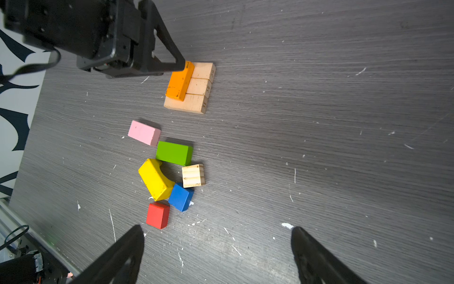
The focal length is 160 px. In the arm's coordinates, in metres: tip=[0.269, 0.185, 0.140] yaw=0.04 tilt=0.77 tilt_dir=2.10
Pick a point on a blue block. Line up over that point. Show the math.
Blue block: at (180, 196)
Where the gripper would land: (256, 202)
Gap right in the picture ≈ -0.106 m
Gap up in the picture ≈ 0.004 m
Picture right, in the arm's axes = (cos(yaw), sin(yaw)) = (cos(0.04), sin(0.04)) = (0.999, 0.040)
Picture up, in the arm's axes = (-sin(yaw), cos(yaw)) = (-0.040, 0.999)
Move = gap right × picture right + gap up × picture up = -0.106 × (0.999, 0.040) + 0.004 × (-0.040, 0.999) = (-0.106, 0.000) m
New position = tip + move = (0.269, 0.185) + (-0.106, 0.000) = (0.163, 0.185) m
Length of the move = √((-0.106)² + 0.000²) = 0.106 m
Lined up already (within 0.02 m)? 0.106 ≥ 0.02, so no
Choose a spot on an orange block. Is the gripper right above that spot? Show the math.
Orange block: at (178, 82)
Where the gripper would land: (256, 202)
Gap right in the picture ≈ -0.104 m
Gap up in the picture ≈ 0.167 m
Picture right, in the arm's axes = (cos(yaw), sin(yaw)) = (cos(0.04), sin(0.04)) = (0.999, 0.040)
Picture up, in the arm's axes = (-sin(yaw), cos(yaw)) = (-0.040, 0.999)
Move = gap right × picture right + gap up × picture up = -0.104 × (0.999, 0.040) + 0.167 × (-0.040, 0.999) = (-0.111, 0.163) m
New position = tip + move = (0.269, 0.185) + (-0.111, 0.163) = (0.158, 0.348) m
Length of the move = √((-0.111)² + 0.163²) = 0.197 m
Lined up (within 0.02 m)? 0.197 ≥ 0.02, so no
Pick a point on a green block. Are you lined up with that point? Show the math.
Green block: at (174, 152)
Where the gripper would land: (256, 202)
Gap right in the picture ≈ -0.119 m
Gap up in the picture ≈ 0.066 m
Picture right, in the arm's axes = (cos(yaw), sin(yaw)) = (cos(0.04), sin(0.04)) = (0.999, 0.040)
Picture up, in the arm's axes = (-sin(yaw), cos(yaw)) = (-0.040, 0.999)
Move = gap right × picture right + gap up × picture up = -0.119 × (0.999, 0.040) + 0.066 × (-0.040, 0.999) = (-0.122, 0.061) m
New position = tip + move = (0.269, 0.185) + (-0.122, 0.061) = (0.147, 0.246) m
Length of the move = √((-0.122)² + 0.061²) = 0.136 m
Lined up (within 0.02 m)? 0.136 ≥ 0.02, so no
